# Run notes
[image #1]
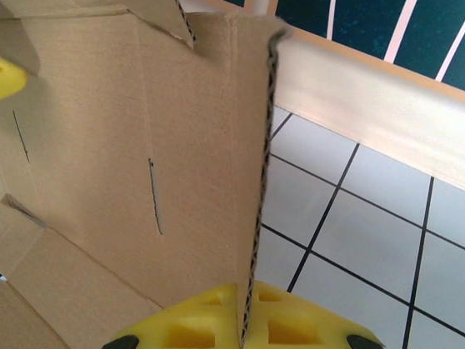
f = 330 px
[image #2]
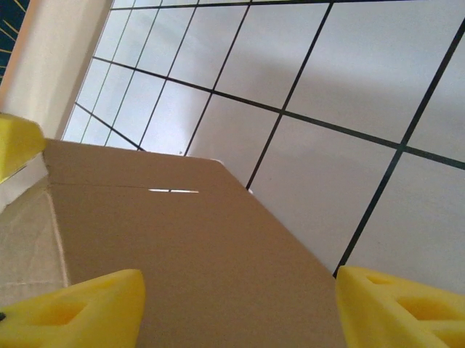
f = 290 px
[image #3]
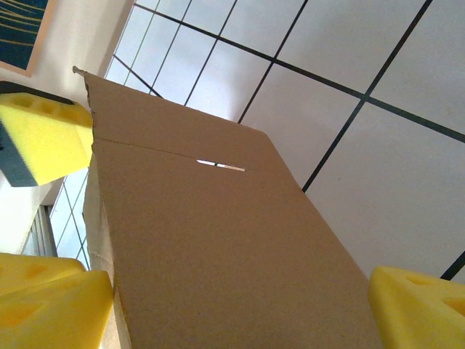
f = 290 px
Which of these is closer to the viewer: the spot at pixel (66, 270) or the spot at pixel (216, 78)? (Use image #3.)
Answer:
The closer one is the spot at pixel (66, 270).
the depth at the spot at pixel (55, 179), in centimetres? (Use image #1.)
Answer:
The spot at pixel (55, 179) sits about 20.3 cm away.
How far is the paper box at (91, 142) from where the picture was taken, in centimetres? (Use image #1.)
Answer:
15.8 cm.
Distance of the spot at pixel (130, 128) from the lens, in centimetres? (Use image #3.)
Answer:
It's roughly 14.8 cm from the lens.
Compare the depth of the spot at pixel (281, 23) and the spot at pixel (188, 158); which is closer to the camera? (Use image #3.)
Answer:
That would be the spot at pixel (188, 158).
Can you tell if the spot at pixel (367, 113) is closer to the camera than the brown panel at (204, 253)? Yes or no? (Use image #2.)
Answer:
no
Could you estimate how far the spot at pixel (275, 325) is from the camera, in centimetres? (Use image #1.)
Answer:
That's 7.0 cm.
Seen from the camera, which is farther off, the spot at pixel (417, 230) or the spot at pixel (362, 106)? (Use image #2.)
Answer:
the spot at pixel (362, 106)
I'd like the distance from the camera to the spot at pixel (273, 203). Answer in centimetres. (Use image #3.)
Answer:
I'd estimate 17.8 cm.
